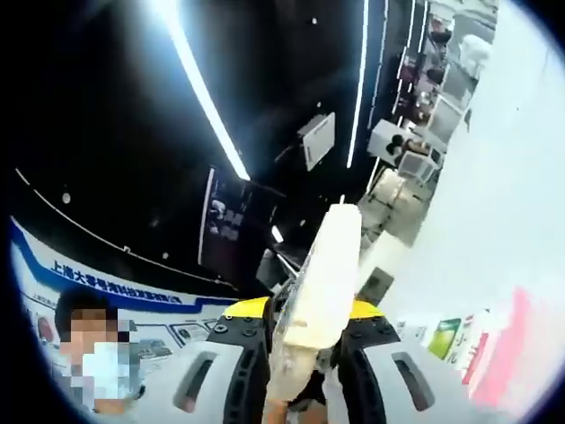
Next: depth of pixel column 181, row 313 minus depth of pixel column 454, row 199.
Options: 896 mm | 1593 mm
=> 1593 mm
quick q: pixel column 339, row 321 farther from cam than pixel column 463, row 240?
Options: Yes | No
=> No
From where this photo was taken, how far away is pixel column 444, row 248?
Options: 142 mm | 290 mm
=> 290 mm
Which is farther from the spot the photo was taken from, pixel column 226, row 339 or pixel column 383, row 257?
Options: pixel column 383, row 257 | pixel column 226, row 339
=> pixel column 383, row 257
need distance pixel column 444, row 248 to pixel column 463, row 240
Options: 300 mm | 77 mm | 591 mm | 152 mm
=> 77 mm
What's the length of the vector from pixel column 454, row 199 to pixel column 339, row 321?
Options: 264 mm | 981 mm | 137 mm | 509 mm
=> 509 mm
